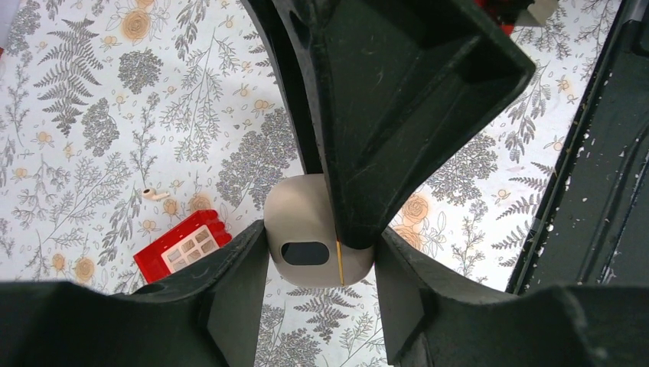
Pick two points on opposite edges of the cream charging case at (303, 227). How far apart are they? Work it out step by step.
Physical size ≈ 5.1 cm
Edge pixels: (275, 186), (344, 285)
Size in the image = √((344 − 275)² + (285 − 186)²) = 121 px
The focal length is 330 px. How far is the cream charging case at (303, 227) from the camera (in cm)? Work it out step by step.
Depth = focal length × physical size / size in the image = 330 × 5.1 / 121 = 13.9 cm
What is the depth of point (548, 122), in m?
0.34
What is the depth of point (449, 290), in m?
0.07
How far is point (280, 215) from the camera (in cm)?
12.3
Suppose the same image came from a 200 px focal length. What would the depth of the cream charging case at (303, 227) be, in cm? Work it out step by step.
Depth = focal length × physical size / size in the image = 200 × 5.1 / 121 = 8.4 cm
